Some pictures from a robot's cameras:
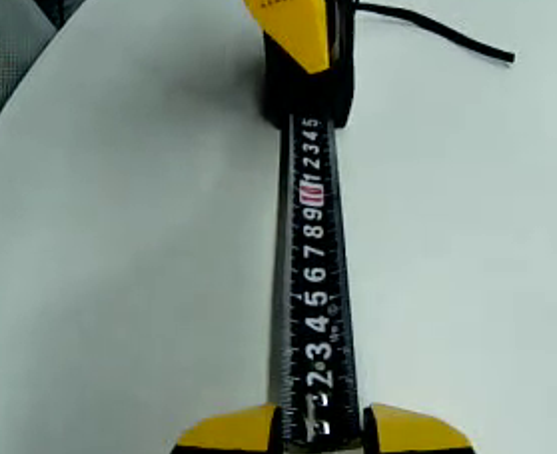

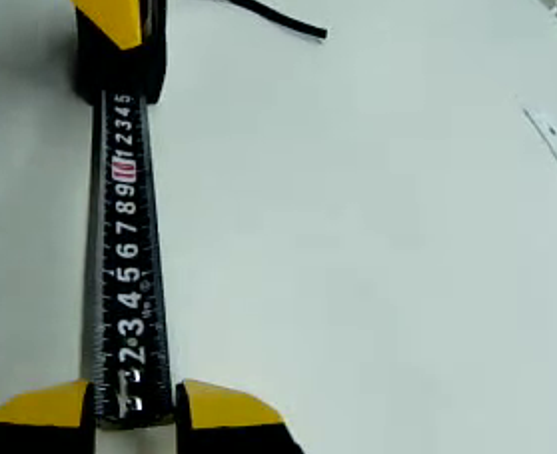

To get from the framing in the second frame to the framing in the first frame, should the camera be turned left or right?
left
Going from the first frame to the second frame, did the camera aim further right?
yes
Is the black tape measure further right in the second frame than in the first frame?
no
